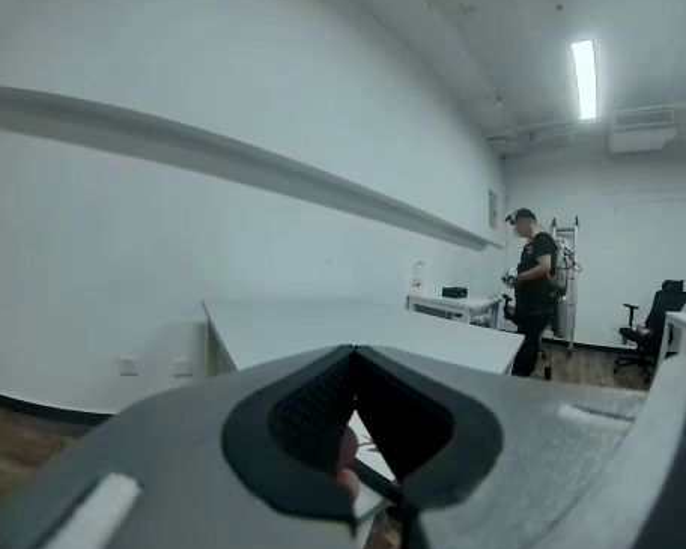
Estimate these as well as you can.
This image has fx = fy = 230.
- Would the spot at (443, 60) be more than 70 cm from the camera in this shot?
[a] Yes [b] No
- a
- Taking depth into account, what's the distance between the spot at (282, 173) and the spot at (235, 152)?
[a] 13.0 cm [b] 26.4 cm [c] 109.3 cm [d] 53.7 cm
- b
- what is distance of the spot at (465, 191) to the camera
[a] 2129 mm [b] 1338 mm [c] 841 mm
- a
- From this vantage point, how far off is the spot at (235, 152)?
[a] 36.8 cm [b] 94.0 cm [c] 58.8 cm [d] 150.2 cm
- b
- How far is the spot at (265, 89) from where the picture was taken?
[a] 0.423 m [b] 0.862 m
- b
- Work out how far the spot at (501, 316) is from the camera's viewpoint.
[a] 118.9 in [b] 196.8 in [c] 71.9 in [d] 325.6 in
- a
